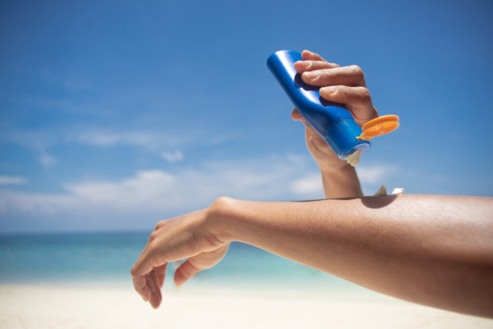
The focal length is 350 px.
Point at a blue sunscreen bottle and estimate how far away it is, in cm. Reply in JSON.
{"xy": [319, 109], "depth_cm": 39.9}
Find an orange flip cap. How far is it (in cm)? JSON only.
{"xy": [379, 126], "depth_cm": 34.3}
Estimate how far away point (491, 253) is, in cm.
23.0
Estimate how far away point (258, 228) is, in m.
0.327
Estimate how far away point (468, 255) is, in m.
0.235
